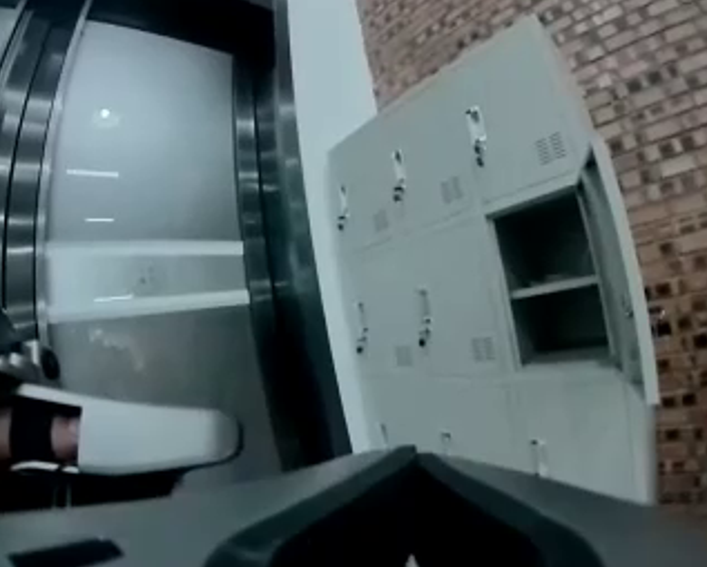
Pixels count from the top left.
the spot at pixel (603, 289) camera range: 59 cm
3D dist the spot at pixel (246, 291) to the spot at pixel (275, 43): 106 cm
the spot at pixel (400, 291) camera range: 105 cm
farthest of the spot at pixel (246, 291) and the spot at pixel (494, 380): The spot at pixel (246, 291)
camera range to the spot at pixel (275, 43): 128 cm
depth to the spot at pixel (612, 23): 76 cm
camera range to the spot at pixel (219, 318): 119 cm
